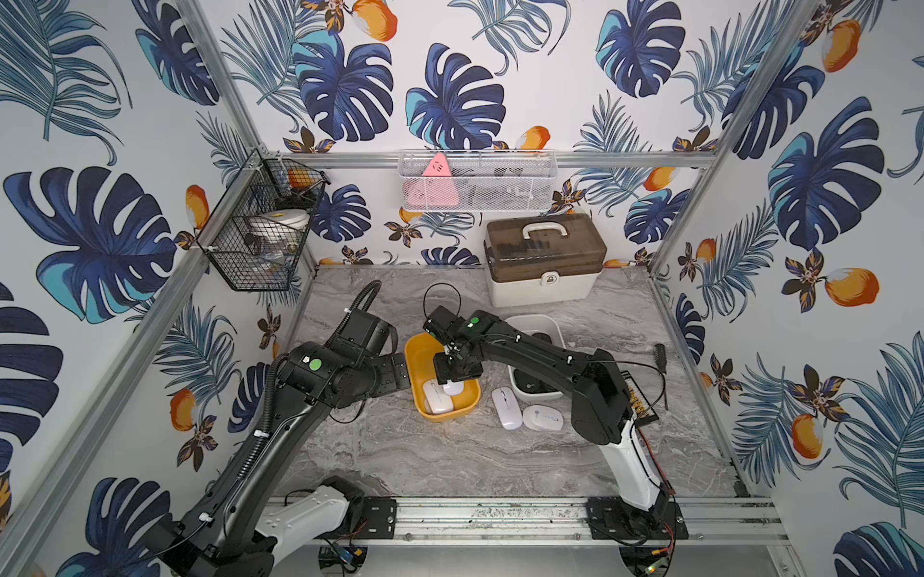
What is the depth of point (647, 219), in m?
1.120
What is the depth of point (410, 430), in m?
0.886
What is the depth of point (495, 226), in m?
1.027
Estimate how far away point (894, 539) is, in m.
0.549
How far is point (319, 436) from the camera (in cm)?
87.0
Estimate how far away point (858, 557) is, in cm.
60.2
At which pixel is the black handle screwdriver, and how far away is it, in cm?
(660, 348), 100.4 cm
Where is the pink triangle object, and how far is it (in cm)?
(436, 189), 88.7 cm
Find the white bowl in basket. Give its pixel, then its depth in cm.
(298, 219), 83.7 cm
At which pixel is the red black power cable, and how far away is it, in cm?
(671, 488), 79.7 cm
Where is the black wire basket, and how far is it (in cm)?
(257, 233), 82.1 cm
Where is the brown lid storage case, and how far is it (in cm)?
(558, 257), 96.8 cm
